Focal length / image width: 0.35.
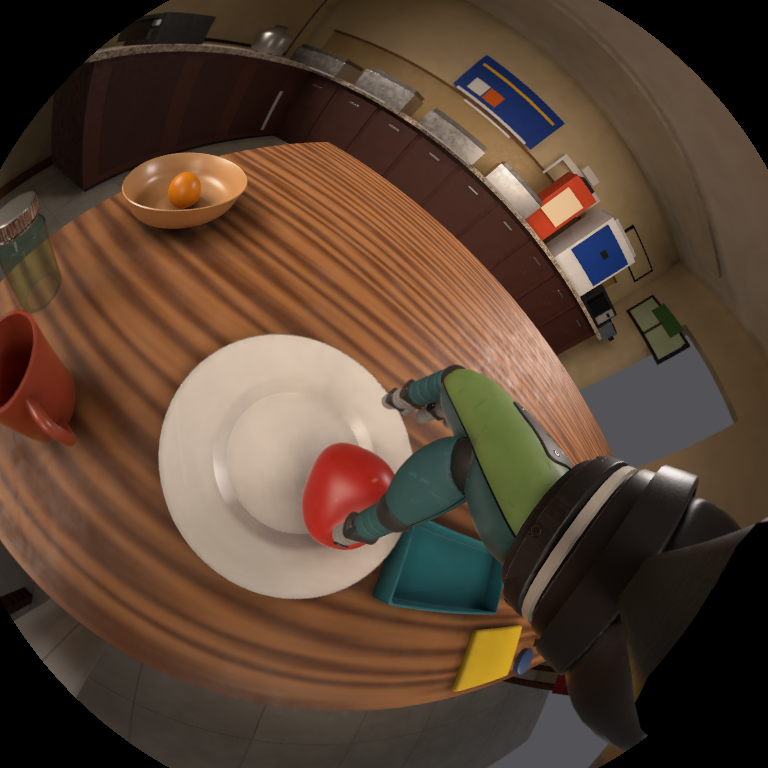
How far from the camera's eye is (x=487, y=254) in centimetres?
248.6

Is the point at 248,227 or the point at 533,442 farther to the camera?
the point at 248,227

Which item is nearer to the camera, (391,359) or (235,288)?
(235,288)

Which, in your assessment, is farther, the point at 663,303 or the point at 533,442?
the point at 663,303

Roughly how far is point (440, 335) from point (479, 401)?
16.64 inches

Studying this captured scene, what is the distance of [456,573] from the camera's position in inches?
11.93

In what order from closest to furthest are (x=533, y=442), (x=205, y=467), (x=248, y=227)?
(x=533, y=442)
(x=205, y=467)
(x=248, y=227)

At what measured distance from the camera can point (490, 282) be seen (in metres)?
0.874

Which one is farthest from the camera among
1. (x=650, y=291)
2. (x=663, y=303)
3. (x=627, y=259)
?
(x=650, y=291)

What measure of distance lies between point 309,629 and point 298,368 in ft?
0.938

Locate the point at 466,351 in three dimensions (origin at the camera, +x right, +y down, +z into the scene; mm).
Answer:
(176, -69, 545)

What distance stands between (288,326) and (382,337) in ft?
0.491

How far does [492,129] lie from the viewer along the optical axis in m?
1.934

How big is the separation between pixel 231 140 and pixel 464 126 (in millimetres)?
2624

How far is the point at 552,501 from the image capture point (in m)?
0.054

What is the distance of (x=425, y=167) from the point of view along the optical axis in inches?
77.50

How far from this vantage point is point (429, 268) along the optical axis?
2.000 ft

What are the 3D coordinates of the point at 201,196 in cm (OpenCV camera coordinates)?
(-30.2, -31.1, 28.7)

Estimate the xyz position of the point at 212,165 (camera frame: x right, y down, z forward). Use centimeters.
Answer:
(-29.2, -37.3, 27.4)

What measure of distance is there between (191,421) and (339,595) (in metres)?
0.229

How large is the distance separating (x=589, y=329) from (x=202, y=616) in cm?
384.0

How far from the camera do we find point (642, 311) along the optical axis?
2353 millimetres

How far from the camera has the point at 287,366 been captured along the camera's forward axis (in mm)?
275
